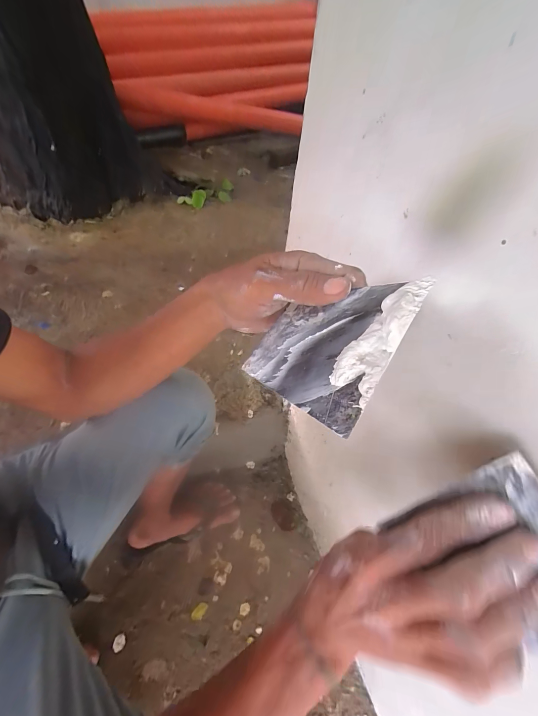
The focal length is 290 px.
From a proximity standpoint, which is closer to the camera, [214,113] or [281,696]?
[281,696]

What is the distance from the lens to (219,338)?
2.281 ft

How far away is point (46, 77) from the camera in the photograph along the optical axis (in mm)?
684

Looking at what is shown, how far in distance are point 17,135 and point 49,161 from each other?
85 millimetres

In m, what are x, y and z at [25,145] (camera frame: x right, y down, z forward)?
(-0.671, -0.586, 0.798)

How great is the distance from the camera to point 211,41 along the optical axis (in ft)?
4.078

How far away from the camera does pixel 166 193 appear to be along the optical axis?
108.6 cm

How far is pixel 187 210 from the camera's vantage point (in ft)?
3.394

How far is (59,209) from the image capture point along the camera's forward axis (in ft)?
2.918

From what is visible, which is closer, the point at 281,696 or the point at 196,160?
the point at 281,696

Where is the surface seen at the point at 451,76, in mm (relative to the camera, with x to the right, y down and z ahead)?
(124, -192, 197)

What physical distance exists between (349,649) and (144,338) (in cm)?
30.1

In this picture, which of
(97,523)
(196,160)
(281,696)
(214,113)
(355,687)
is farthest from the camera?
(196,160)

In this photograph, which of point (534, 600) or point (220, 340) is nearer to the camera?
point (534, 600)

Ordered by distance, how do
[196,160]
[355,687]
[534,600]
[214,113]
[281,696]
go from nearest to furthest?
[534,600] < [281,696] < [355,687] < [214,113] < [196,160]

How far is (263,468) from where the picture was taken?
2.437 ft

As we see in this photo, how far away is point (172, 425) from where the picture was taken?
358 millimetres

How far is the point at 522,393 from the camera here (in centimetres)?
17.0

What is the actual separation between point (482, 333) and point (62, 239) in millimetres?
1094

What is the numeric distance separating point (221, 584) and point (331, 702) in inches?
10.25

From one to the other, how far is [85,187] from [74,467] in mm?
984

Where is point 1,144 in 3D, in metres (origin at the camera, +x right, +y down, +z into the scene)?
(-0.738, -0.590, 0.802)

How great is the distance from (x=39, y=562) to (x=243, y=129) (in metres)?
1.597
